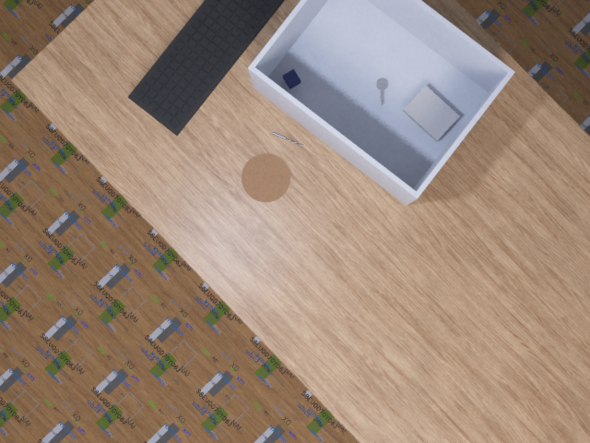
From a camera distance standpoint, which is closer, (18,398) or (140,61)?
(140,61)

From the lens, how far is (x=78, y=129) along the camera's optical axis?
2.155 meters

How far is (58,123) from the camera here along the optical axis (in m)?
2.156

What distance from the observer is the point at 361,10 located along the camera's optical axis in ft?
7.070

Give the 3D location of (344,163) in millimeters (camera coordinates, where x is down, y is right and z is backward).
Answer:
(-120, 102, -2145)

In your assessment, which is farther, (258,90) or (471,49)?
(258,90)

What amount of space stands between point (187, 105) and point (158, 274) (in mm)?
1030

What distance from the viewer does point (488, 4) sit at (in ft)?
10.141

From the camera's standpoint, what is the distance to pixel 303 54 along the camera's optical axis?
2.153 metres

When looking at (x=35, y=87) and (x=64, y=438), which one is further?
(x=64, y=438)

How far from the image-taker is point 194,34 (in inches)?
84.38

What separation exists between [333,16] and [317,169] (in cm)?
32.2

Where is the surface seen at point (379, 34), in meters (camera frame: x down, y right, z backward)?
(-0.389, 0.176, -2.152)

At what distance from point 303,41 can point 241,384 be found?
4.114ft

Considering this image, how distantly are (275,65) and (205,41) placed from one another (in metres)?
0.156

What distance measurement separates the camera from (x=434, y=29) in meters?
2.010

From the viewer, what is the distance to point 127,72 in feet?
7.083

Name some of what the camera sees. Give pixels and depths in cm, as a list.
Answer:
- block (291, 78): 212.1 cm
- keyboard (200, 58): 214.1 cm
